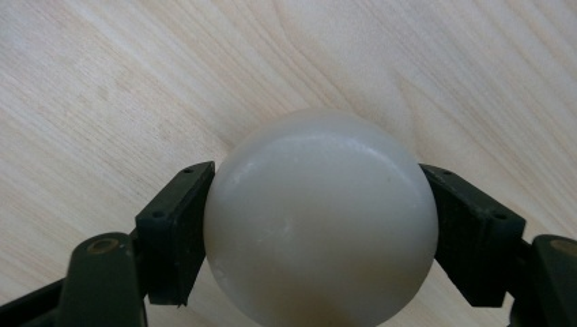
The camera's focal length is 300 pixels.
Point column 486, row 138: how much farther than point column 496, row 294?
Answer: 0.068 meters
Point column 23, row 100: how much farther than point column 256, row 224?
Answer: 0.051 meters
If I'm looking through this camera, how far away is point column 466, row 40?
Answer: 0.127 meters
Let me check the distance from point column 22, row 105 to point column 496, row 294.
Answer: 0.185 meters
What's the depth of point column 22, row 105 in this frame?
Answer: 0.128 meters
